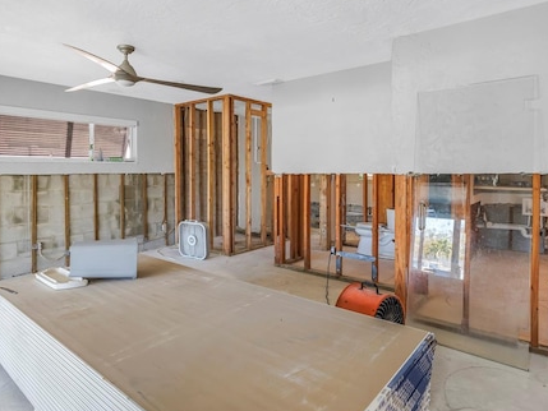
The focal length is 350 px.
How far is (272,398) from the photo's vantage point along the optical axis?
1399 mm

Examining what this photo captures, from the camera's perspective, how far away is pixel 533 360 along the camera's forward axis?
2.99m

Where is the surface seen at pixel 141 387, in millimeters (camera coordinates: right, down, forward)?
(-542, 732, 1380)

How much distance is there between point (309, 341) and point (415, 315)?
6.56ft

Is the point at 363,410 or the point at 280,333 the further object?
the point at 280,333

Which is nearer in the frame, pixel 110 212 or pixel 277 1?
pixel 277 1

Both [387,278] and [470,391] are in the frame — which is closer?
[470,391]

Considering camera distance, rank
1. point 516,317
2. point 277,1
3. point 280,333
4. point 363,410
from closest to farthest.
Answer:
point 363,410, point 280,333, point 277,1, point 516,317

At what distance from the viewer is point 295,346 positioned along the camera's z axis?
1818 millimetres

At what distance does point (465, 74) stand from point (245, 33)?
1875 millimetres

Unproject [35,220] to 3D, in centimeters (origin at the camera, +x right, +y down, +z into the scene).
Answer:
(-329, 20, 441)

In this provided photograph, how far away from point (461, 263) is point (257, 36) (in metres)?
2.73

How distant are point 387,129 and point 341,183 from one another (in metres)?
0.92

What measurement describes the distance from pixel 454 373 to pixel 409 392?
4.10 ft

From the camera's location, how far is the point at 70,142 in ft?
16.0

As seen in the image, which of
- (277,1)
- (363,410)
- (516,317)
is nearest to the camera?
(363,410)

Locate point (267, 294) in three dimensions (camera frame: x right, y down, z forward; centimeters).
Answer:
(-7, 63, 254)

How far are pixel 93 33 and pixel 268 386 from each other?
3.08 metres

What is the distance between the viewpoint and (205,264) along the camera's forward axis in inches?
203

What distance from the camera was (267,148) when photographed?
6845mm

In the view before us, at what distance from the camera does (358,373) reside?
5.29 ft

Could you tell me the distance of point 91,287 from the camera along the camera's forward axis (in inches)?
97.1

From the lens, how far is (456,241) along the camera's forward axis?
3370 mm
